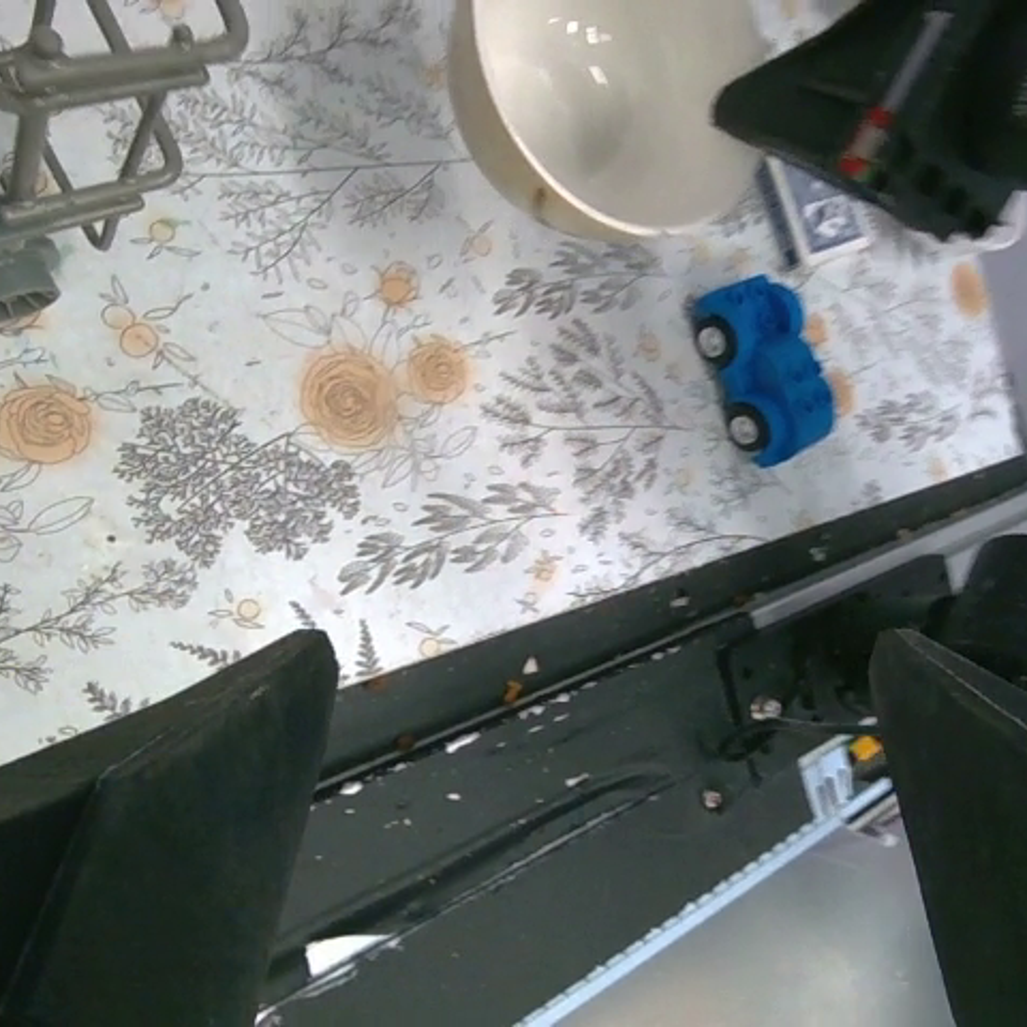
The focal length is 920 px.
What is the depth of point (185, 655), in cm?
31.8
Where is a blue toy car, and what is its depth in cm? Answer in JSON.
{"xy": [754, 347], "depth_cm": 46.7}
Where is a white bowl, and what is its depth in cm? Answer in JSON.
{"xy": [589, 80], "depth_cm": 34.4}
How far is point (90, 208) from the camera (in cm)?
23.5
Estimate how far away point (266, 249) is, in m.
0.351
